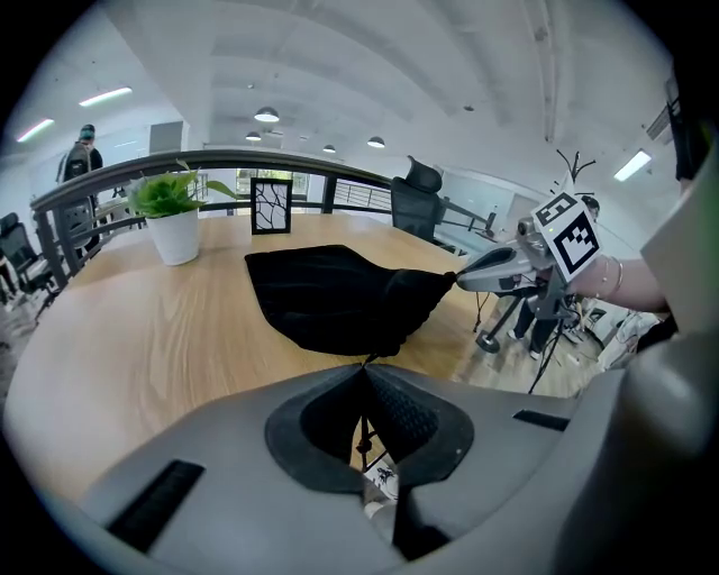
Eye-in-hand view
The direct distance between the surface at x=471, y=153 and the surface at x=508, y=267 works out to 5.376 m.
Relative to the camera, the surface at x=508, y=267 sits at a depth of 0.173 m.
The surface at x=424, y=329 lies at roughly 0.232 m from the camera.
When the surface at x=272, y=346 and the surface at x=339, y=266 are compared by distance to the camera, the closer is the surface at x=272, y=346.
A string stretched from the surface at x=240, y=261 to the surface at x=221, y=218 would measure 0.386 m.
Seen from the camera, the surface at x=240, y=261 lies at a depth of 0.288 m.
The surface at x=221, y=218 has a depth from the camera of 0.489 m.
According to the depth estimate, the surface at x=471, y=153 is 3.323 m from the camera.
